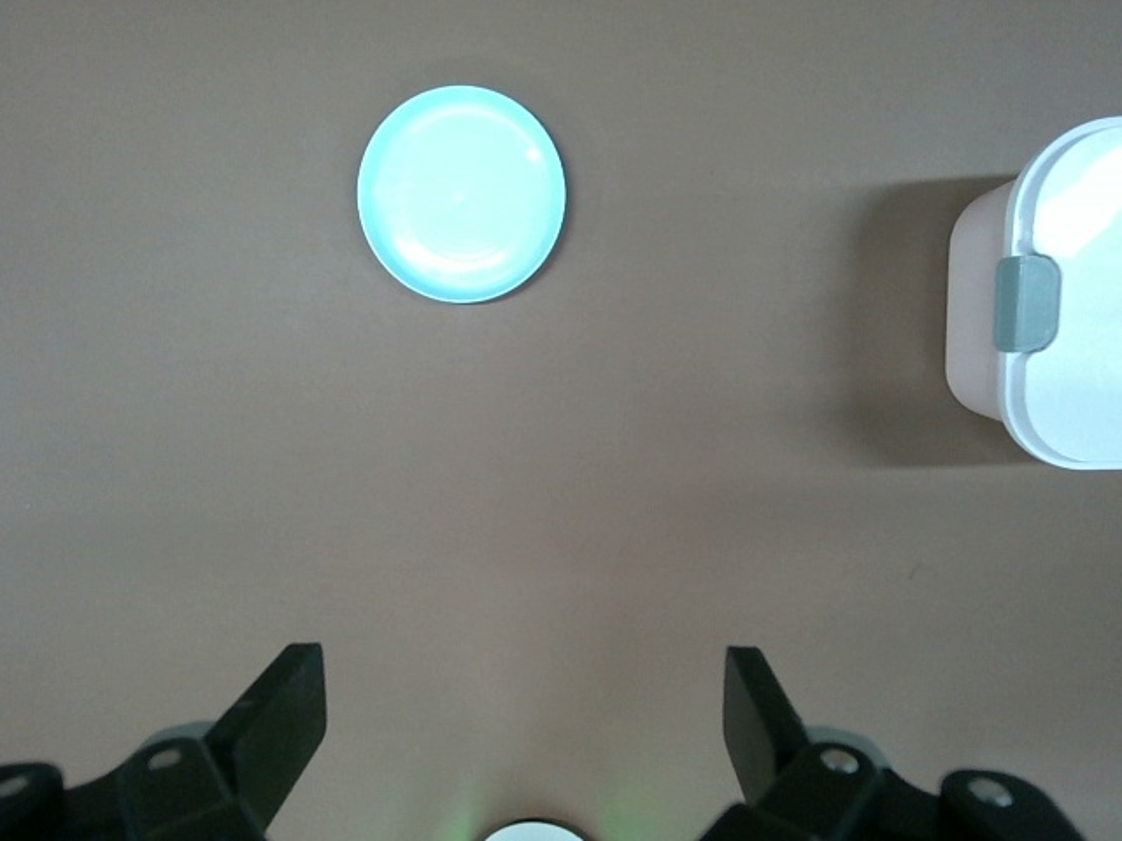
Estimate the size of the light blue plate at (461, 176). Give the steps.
True span ~ 18.6 cm
Opposite edges: (461, 86), (461, 302)
Span in the image = 302 - 86 = 216 px
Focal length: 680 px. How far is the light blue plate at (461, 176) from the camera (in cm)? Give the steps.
Depth = focal length * true span / span in the image = 680 * 18.6 / 216 = 58.6 cm
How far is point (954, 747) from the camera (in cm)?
67.8
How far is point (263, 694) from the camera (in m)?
0.13
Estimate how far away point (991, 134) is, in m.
0.59
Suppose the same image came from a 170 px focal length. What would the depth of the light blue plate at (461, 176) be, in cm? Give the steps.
Depth = focal length * true span / span in the image = 170 * 18.6 / 216 = 14.6 cm
